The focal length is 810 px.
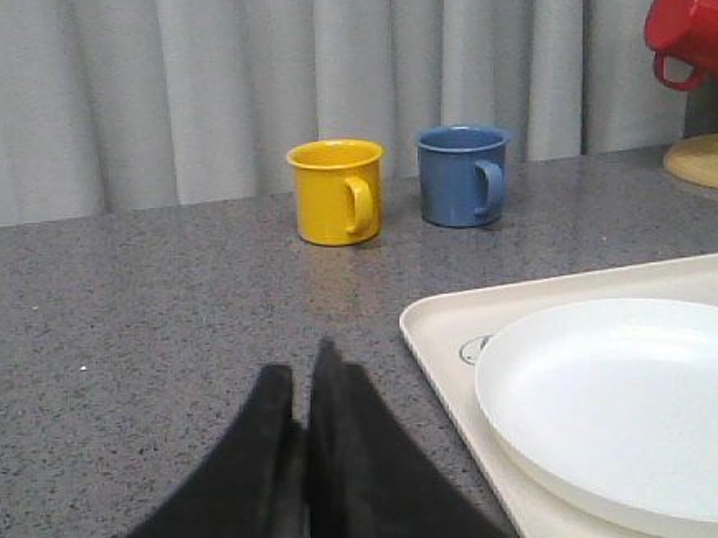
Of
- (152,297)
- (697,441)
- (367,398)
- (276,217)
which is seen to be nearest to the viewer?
(367,398)

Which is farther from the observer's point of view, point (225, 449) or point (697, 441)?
point (697, 441)

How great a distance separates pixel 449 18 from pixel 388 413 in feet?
2.311

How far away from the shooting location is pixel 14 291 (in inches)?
23.72

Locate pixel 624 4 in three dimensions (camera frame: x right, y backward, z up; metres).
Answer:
(0.257, -0.796, 0.258)

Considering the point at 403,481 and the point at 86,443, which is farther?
the point at 86,443

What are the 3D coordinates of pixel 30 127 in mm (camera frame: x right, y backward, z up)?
(-293, -706, 126)

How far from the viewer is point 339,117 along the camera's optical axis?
76.3 centimetres

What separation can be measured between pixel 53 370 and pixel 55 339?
42mm

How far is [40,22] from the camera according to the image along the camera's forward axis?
67.3 cm

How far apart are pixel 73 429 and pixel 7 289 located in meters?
0.223

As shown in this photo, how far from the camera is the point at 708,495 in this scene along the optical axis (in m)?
0.359

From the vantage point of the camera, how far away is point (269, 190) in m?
0.795

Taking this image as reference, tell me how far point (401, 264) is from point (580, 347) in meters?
0.172

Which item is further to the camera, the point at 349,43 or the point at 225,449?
the point at 349,43

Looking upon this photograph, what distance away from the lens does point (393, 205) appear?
73.5cm

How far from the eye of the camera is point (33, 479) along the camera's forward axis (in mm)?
393

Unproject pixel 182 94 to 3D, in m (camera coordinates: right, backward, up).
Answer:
(-0.160, -0.721, 0.158)

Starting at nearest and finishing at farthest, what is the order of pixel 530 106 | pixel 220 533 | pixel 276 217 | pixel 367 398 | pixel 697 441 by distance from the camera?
pixel 220 533 < pixel 367 398 < pixel 697 441 < pixel 276 217 < pixel 530 106

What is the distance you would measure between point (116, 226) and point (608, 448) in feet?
1.596

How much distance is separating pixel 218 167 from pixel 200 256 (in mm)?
144

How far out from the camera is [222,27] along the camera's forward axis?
0.708 meters

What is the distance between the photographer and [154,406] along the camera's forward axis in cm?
44.5
